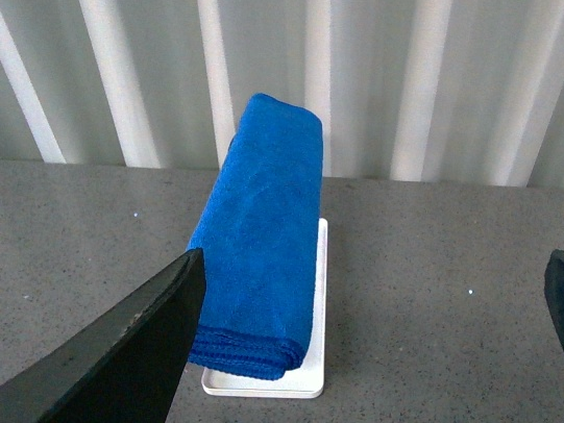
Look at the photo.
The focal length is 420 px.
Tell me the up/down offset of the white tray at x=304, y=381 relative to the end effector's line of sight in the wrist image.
down: 27.6 cm
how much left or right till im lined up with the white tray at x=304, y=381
left: 3.4 cm
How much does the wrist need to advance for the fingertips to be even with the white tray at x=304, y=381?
15.5 cm
